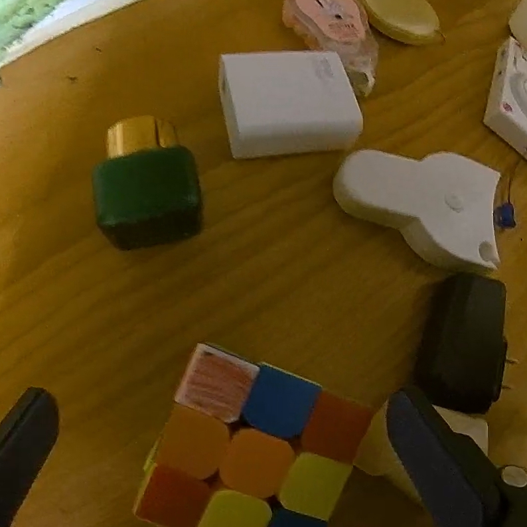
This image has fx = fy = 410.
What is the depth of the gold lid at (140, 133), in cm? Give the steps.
Actual span ≈ 2.6 cm
Edges: (106, 140), (174, 128)
Span in pixels = √((174 - 106)² + (140 - 128)²) = 69 px
Depth = focal length · actual span / span in pixels = 410 · 2.6 / 69 = 15.4 cm
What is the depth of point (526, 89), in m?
0.174
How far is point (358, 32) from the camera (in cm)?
17.9
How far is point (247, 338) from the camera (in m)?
0.162
